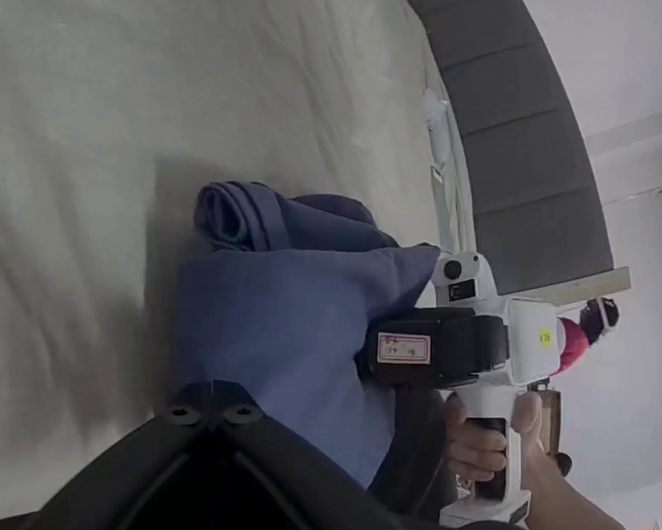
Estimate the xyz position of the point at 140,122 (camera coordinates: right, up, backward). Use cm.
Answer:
(-6.6, 5.1, -12.7)

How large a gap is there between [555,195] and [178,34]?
0.79 m

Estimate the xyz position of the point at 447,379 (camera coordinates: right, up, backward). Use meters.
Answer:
(0.059, -0.056, -0.198)

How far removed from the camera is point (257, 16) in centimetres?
21.4

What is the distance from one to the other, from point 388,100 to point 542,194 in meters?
0.46

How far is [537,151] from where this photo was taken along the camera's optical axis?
2.499 feet

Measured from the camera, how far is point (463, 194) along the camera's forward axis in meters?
0.78

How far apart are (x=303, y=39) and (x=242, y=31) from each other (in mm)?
91

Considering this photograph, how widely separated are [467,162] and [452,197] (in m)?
0.12

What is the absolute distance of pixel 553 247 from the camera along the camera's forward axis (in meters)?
0.75

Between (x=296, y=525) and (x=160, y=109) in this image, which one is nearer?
(x=296, y=525)

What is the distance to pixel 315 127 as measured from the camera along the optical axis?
26.6 cm

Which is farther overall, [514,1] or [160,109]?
[514,1]

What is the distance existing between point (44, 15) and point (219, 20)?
0.11m

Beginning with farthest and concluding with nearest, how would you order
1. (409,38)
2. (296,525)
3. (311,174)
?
(409,38) > (311,174) > (296,525)

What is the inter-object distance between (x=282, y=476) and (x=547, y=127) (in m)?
0.87

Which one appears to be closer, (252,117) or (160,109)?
(160,109)

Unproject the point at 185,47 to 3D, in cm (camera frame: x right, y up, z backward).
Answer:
(-5.9, 9.4, -15.1)

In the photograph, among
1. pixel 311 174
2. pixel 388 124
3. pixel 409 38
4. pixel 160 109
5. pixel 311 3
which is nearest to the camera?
pixel 160 109

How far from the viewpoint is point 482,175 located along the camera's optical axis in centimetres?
80.6

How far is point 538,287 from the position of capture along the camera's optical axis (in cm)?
76.3

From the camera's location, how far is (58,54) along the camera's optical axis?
0.309 ft

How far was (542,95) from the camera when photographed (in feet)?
2.47
